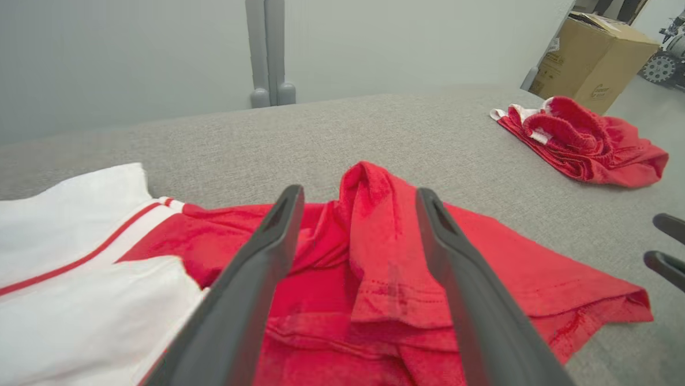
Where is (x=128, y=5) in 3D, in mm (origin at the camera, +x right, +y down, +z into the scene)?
(-306, -268, 384)

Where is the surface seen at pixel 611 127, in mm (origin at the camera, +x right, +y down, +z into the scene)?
(291, -70, 281)

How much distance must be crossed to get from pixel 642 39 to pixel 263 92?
1137 millimetres

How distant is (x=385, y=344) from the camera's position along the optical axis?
0.14 meters

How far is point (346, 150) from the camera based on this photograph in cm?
24.3

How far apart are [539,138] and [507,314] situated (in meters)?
0.29

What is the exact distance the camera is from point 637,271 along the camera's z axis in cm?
20.7

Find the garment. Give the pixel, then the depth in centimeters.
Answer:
[374, 213], 16.3 centimeters

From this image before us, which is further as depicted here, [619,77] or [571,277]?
[619,77]

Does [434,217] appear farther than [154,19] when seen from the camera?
No

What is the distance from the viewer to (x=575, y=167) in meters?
0.27

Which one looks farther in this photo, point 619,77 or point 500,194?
point 619,77

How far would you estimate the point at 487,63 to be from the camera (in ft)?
2.51

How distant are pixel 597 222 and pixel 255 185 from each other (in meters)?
0.29

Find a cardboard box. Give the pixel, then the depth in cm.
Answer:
(593,57), 75.8 cm

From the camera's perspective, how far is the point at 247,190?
198 millimetres

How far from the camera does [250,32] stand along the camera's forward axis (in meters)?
0.49

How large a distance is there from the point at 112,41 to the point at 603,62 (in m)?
1.19

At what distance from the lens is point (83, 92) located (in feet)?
1.40
